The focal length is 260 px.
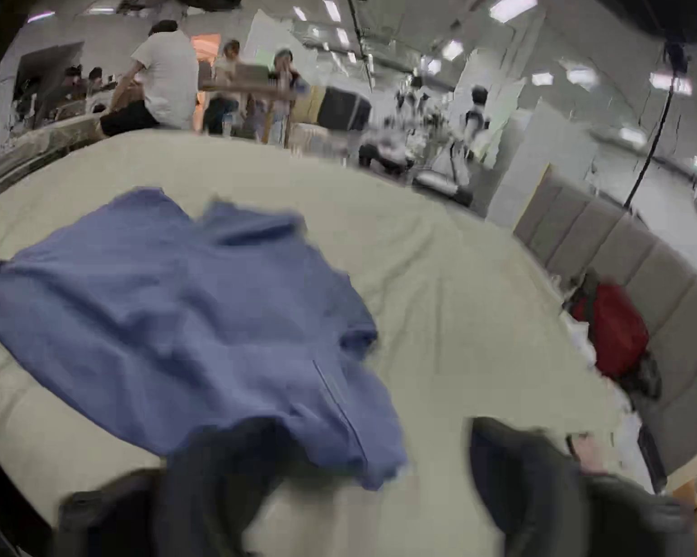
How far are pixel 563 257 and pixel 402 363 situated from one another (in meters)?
0.809

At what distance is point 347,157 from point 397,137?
0.877 metres

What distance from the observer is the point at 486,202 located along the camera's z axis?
2.798 meters

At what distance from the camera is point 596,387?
324 mm

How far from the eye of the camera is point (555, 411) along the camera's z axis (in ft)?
0.852

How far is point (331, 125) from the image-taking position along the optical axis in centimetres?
720.5

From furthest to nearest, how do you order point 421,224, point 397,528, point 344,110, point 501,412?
point 344,110 > point 421,224 > point 501,412 > point 397,528

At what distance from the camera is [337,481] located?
0.524ft

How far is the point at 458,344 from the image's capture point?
1.067 feet

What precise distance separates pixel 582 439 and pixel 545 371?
0.138m

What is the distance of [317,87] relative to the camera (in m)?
6.384

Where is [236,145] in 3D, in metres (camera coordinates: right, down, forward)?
(-0.437, -0.512, 0.856)

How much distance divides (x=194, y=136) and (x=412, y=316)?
115.8cm

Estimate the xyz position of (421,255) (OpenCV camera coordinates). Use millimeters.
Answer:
(147, -48, 509)

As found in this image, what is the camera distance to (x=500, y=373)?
0.983ft

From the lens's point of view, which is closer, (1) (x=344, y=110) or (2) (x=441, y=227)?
(2) (x=441, y=227)

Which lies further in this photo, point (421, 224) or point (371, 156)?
point (371, 156)

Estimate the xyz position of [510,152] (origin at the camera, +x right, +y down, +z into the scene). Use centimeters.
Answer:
(187.6, -157.3, 244.1)

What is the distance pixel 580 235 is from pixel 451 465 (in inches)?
34.21

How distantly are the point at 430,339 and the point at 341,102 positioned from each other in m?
8.544

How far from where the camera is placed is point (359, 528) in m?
0.130

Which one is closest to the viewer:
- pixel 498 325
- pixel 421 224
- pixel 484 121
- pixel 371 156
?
pixel 498 325
